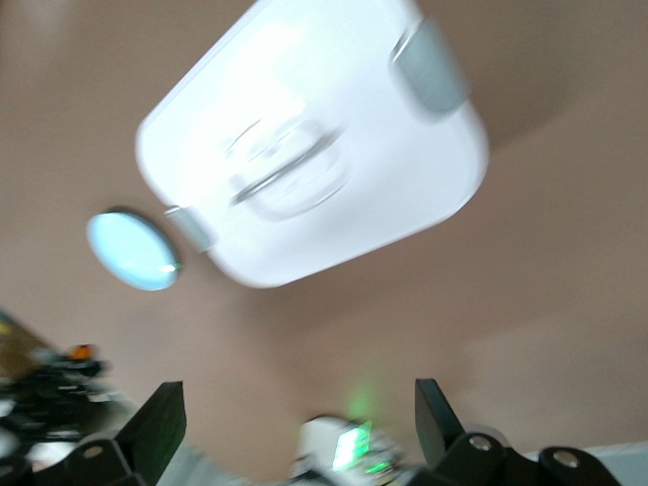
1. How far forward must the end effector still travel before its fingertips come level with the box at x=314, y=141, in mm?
about 213 millimeters
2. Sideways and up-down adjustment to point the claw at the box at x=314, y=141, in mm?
2 millimeters right / 131 millimeters up
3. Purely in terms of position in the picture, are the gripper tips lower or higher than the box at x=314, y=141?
lower
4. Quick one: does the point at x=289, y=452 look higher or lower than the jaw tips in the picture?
lower
